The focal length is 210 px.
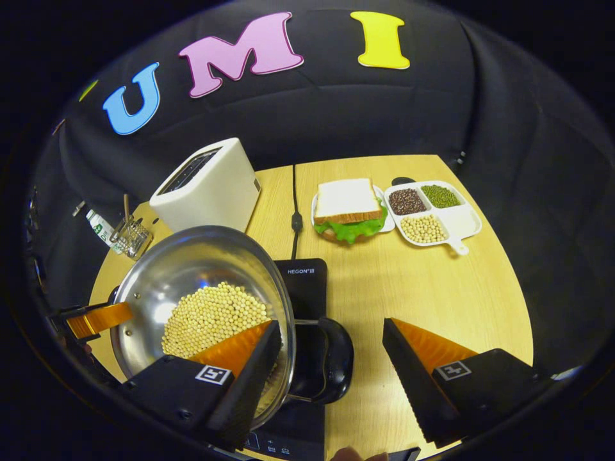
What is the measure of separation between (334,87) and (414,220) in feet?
1.650

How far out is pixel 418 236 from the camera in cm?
27.1

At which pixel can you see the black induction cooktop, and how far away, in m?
(306, 282), 0.238 m

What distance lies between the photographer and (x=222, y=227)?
0.716 ft

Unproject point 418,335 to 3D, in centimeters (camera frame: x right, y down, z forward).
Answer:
(6.7, 7.5, 9.9)

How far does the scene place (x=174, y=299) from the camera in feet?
0.781

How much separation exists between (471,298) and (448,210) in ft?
0.544

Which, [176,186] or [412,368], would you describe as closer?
[412,368]

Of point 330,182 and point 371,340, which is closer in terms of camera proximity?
point 371,340

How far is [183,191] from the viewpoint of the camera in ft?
0.867

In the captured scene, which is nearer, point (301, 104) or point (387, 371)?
point (387, 371)

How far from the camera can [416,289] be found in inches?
9.08

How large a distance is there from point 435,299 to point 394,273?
71mm

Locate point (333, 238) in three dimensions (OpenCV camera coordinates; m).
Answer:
(0.041, 0.014, 0.321)

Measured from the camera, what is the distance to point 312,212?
37.5 centimetres

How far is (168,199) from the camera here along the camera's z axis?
266 mm

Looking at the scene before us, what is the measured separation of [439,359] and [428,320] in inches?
6.32

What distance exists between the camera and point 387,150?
627mm

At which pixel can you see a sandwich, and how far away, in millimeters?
(349, 209), 297 millimeters
